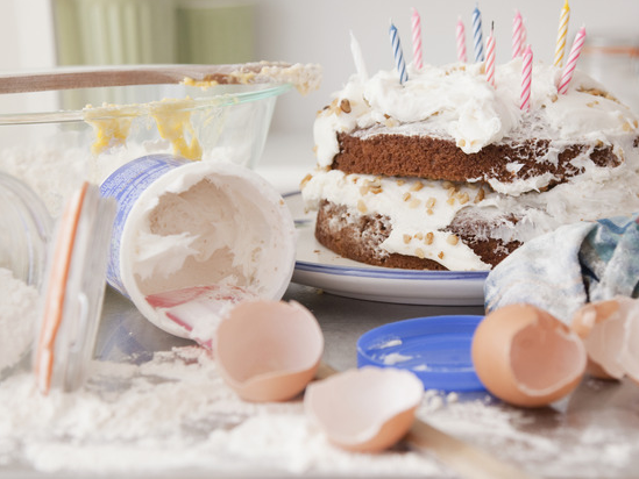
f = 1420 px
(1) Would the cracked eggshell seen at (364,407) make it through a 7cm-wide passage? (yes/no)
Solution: Yes
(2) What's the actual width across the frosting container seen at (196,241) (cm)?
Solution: 9.4
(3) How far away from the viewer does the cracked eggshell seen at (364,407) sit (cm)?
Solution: 60.2
